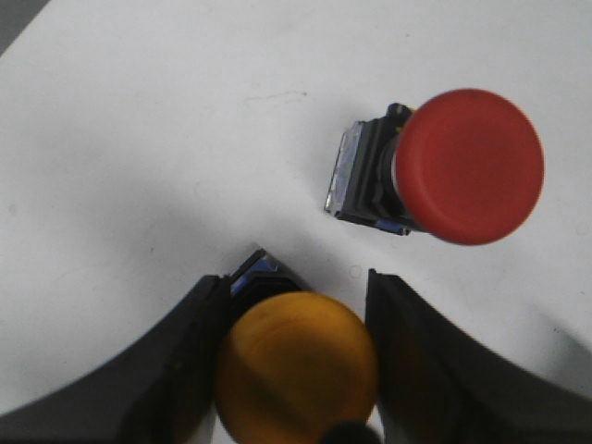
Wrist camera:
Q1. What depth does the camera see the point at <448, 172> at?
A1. about 10.9 cm

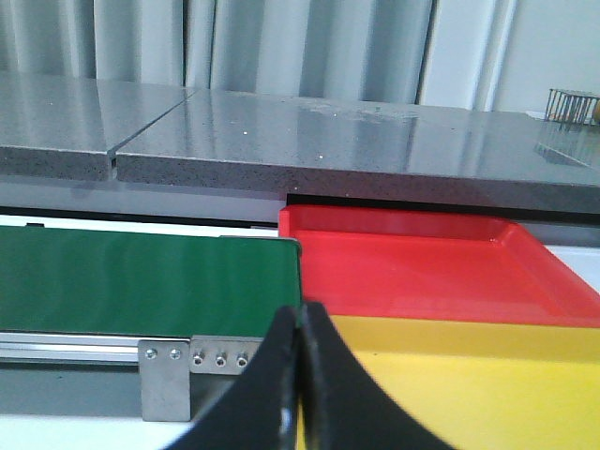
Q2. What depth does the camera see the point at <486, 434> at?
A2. about 33.2 cm

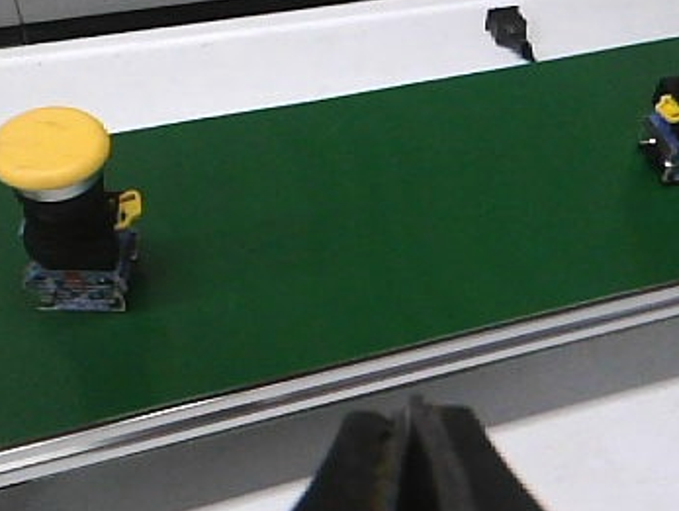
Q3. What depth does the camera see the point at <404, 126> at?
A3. about 43.8 cm

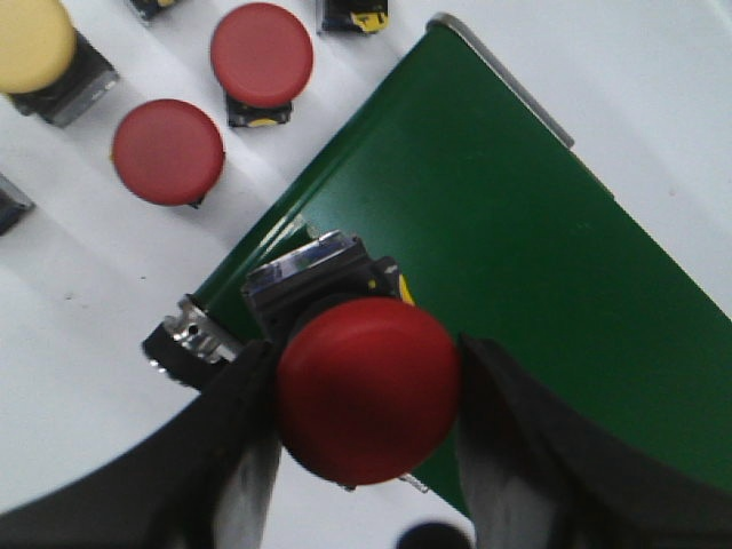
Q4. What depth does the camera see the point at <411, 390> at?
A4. about 11.0 cm

